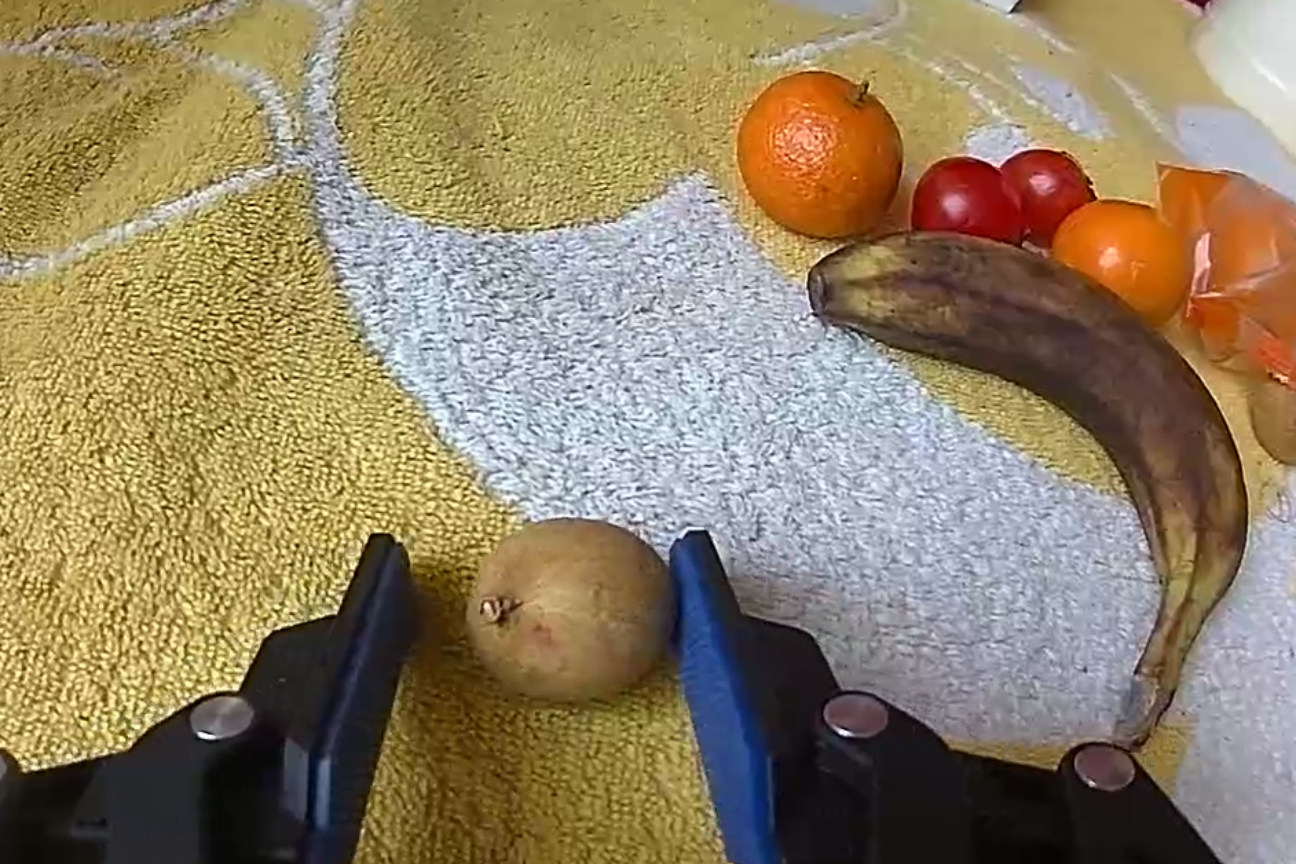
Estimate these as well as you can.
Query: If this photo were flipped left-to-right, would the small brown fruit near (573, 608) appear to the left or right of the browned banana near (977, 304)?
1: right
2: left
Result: 1
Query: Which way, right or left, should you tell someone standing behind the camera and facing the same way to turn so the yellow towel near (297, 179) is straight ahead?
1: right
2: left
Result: 2
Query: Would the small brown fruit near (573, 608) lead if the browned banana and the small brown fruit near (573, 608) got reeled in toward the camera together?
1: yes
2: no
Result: 1
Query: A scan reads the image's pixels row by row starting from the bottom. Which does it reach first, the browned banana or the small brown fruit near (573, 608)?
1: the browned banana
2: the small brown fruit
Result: 2
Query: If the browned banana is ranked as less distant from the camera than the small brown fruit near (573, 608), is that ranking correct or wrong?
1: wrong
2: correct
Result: 1
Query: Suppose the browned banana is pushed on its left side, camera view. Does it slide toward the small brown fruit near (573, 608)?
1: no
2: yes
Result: 1
